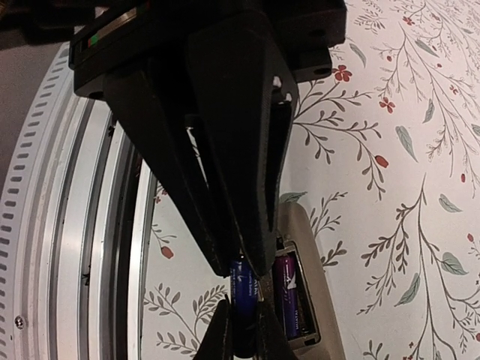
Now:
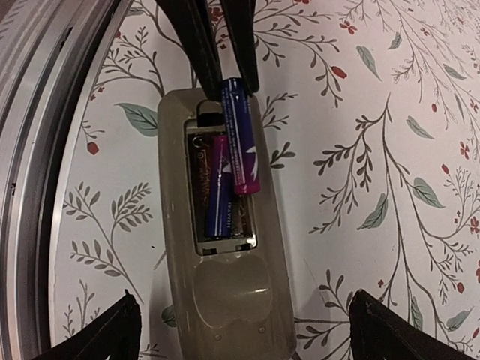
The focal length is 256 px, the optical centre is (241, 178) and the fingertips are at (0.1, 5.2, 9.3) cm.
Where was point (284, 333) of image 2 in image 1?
out of view
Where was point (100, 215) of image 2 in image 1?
[182, 312]
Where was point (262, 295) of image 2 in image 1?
out of view
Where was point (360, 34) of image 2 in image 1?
[398, 111]
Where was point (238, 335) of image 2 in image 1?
out of view
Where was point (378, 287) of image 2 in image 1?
[409, 348]
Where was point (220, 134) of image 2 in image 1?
[281, 257]
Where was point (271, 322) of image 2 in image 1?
out of view
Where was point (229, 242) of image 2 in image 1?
[299, 340]
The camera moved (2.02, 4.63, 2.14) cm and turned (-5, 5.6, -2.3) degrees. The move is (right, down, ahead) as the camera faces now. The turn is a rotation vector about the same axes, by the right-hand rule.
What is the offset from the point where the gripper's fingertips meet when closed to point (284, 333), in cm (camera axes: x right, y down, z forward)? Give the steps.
In image 1: out of view, so can't triangulate
Estimated depth ≈ 8.8 cm
Right of the camera ≈ 1.7 cm
Down from the camera ≈ 6.1 cm
From the fingertips = (right, down, depth) − fingertips = (1.7, 6.1, 8.8) − (0.1, 5.2, 9.3) = (1.6, 0.9, -0.5) cm
Would closing now pinch that exact spot? yes
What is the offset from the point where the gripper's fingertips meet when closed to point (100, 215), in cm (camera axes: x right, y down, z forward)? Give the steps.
In image 1: (182, 312)
Lens distortion: too large to triangulate
Estimated depth ≈ 11.4 cm
Right of the camera ≈ -7.1 cm
Down from the camera ≈ 1.9 cm
From the fingertips = (right, down, depth) − fingertips = (-7.1, 1.9, 11.4) − (0.1, 5.2, 9.3) = (-7.2, -3.3, 2.1) cm
Would closing now pinch that exact spot? no
